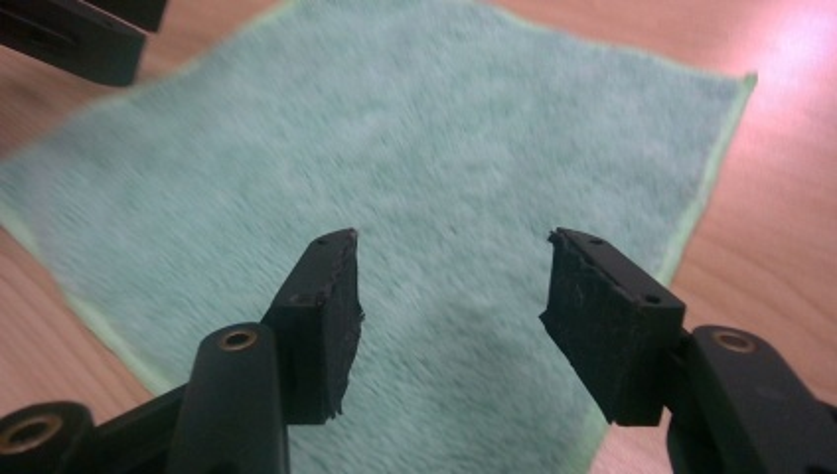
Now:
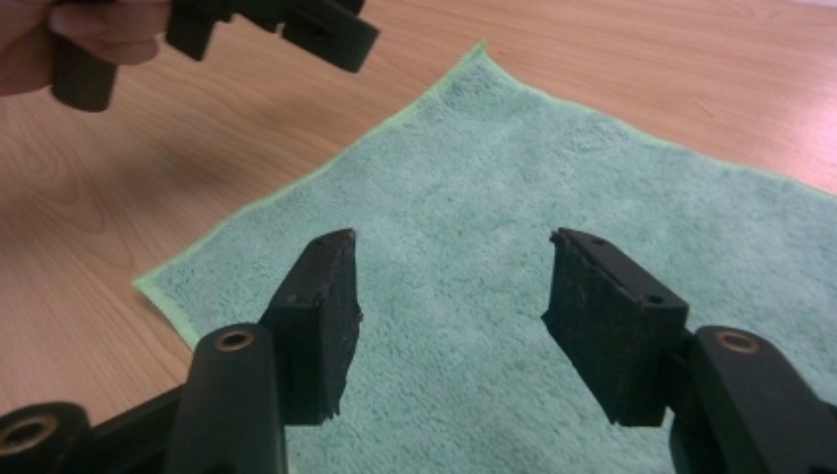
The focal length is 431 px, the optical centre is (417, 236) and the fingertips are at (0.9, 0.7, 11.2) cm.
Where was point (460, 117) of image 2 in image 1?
[339, 11]
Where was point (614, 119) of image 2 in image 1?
[494, 6]
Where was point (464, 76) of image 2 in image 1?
out of view
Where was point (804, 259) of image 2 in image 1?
[653, 124]
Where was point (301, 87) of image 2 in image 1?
out of view
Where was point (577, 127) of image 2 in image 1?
[455, 15]
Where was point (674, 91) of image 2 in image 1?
out of view
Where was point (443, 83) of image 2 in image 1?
out of view
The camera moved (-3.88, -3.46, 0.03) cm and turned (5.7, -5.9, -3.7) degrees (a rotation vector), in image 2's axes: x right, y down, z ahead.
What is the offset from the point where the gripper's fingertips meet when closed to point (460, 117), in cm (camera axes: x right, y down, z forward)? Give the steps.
In image 1: (339, 11)
Lens distortion: small
Corrected for the turn = (339, 11) rotated by (-5.7, 5.9, 3.7) degrees = (399, 62)
Parallax in x = 399 - 460 = -61 px
Pixels from centre = 399 - 417 = -18 px
Depth = (focal length · move right - pixels from centre · move ahead) / parallax = (431 · (-3.88) - (-18) · 0.03) / (-61) = (-1672.28 - (-0.54)) / (-61) = -1671.74 / (-61) = 27.4 cm
Right of the camera = (x - centre x) · depth / focal length = (460 - 417) · 27.4 / 431 = 2.7 cm
Down from the camera = (y - centre y) · depth / focal length = (117 - 236) · 27.4 / 431 = -7.6 cm
From the fingertips = (right, down, depth) - fingertips = (2.7, -7.6, 27.4) - (0.9, 0.7, 11.2) = (1.8, -8.3, 16.2) cm
Between the fingers? no
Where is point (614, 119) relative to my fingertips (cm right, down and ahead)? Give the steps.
In image 1: (494, 6)
Lens distortion: small
Corrected for the turn = (494, 6) rotated by (-5.7, 5.9, 3.7) degrees = (549, 60)
Parallax in x = 549 - 614 = -65 px
Pixels from centre = 549 - 417 = 132 px
Depth = (focal length · move right - pixels from centre · move ahead) / parallax = (431 · (-3.88) - 132 · 0.03) / (-65) = (-1672.28 - 3.96) / (-65) = -1676.24 / (-65) = 25.8 cm
Right of the camera ≈ 11.9 cm
Down from the camera ≈ -7.0 cm
From the fingertips = (right, down, depth) - fingertips = (11.9, -7.0, 25.8) - (0.9, 0.7, 11.2) = (11.0, -7.7, 14.6) cm
Between the fingers? no
